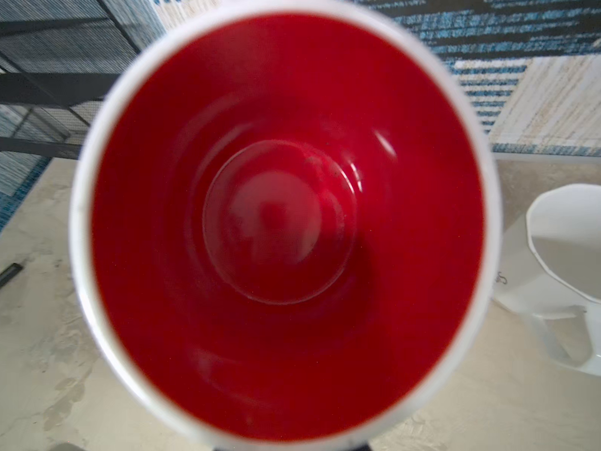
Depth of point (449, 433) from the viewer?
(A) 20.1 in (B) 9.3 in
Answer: B
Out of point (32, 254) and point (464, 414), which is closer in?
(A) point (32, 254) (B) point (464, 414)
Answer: B
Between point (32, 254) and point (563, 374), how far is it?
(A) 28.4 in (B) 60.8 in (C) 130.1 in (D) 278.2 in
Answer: A
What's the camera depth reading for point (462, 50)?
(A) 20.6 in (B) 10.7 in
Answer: B
